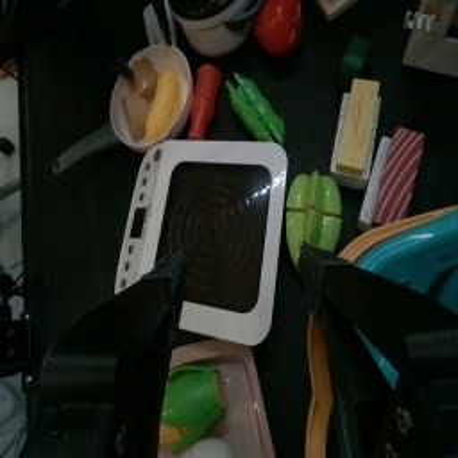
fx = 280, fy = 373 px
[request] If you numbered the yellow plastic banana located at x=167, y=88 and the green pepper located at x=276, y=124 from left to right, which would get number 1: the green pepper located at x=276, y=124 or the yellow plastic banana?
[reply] the yellow plastic banana
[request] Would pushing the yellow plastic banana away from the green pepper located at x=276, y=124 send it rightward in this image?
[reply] no
